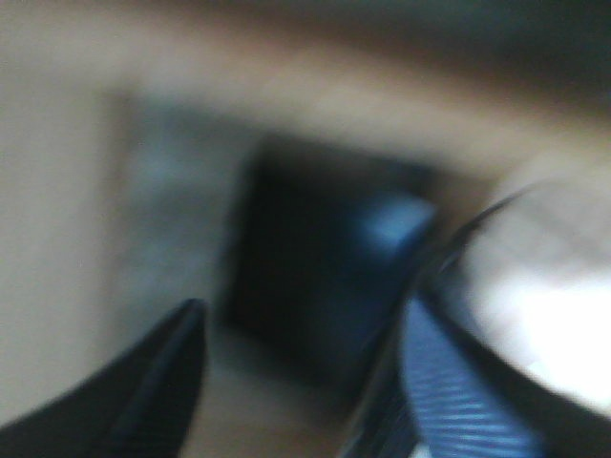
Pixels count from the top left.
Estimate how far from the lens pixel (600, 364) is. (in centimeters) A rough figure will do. 27 centimeters
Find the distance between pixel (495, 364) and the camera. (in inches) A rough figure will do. 3 inches
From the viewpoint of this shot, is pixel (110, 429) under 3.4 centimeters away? No
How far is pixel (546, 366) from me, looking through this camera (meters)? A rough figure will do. 0.29 meters
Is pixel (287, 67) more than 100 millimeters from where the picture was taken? Yes
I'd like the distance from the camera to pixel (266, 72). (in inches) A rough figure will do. 9 inches
